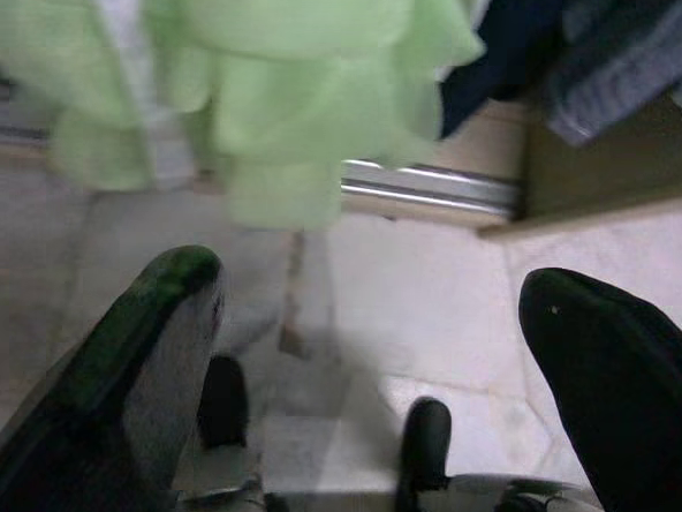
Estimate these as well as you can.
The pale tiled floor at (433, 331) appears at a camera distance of 72.5 cm.
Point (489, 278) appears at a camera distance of 75.2 cm.
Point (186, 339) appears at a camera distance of 7.9 cm.
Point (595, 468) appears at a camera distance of 7.7 cm.
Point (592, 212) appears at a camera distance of 51.7 cm.
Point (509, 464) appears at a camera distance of 72.8 cm.
